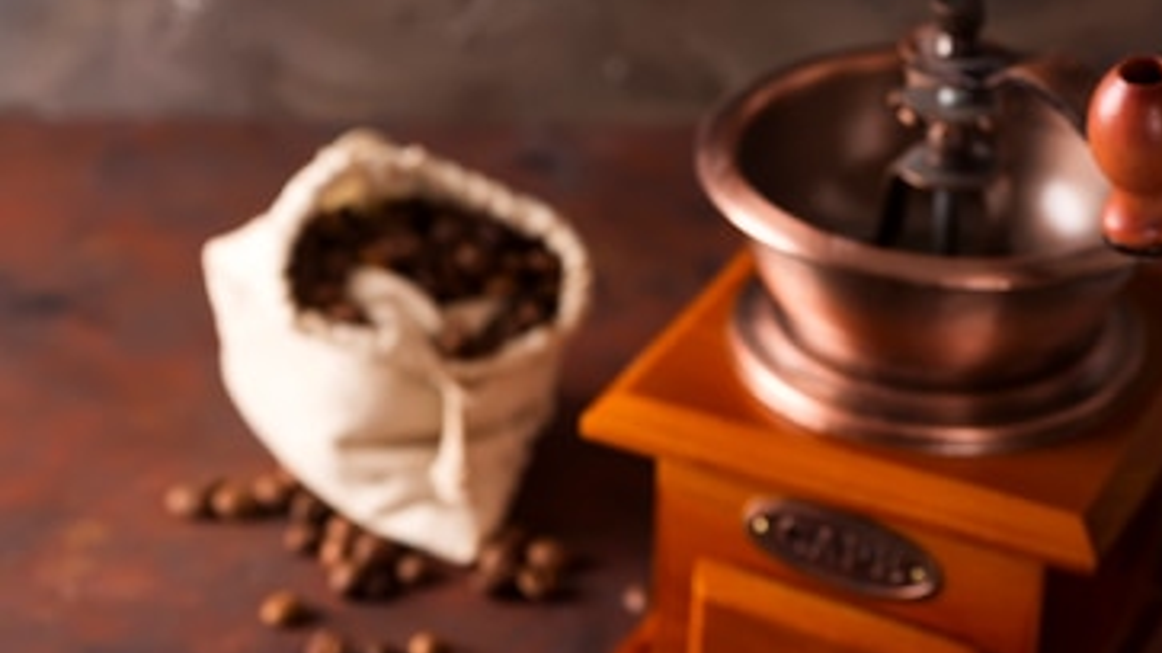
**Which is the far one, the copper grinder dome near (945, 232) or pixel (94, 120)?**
pixel (94, 120)

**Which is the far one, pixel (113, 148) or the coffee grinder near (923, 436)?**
pixel (113, 148)

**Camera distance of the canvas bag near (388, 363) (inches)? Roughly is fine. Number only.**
39

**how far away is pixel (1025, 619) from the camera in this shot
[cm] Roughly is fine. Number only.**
90

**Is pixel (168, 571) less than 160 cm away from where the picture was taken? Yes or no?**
yes

